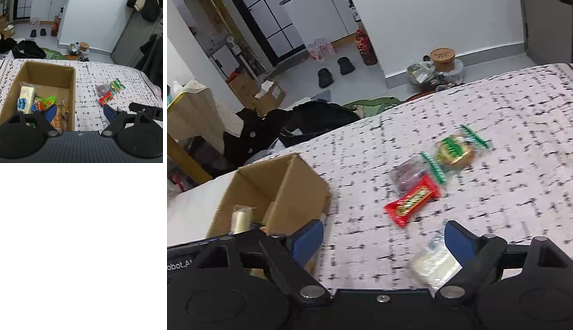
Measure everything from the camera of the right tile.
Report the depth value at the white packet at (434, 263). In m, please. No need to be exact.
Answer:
0.23 meters.
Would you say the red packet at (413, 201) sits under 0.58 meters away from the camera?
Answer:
Yes.
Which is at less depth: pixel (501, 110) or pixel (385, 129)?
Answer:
Pixel (501, 110).
